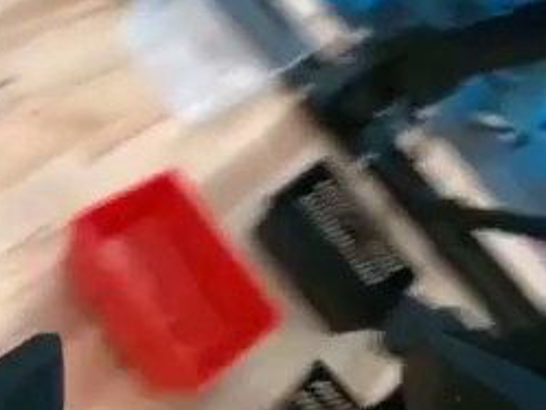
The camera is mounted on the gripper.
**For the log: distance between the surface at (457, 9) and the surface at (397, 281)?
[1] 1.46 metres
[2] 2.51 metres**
2

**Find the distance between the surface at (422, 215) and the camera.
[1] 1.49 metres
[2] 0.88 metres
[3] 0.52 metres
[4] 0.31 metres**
2

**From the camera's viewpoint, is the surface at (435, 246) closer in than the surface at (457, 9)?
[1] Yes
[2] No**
1

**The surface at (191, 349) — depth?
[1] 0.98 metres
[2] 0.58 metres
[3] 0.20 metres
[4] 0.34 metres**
2

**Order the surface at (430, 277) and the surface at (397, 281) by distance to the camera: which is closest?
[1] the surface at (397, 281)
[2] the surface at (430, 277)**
1

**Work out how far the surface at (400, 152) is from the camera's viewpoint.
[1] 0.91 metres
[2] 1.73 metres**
1

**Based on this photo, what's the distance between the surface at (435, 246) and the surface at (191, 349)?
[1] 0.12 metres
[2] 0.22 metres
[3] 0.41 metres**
3

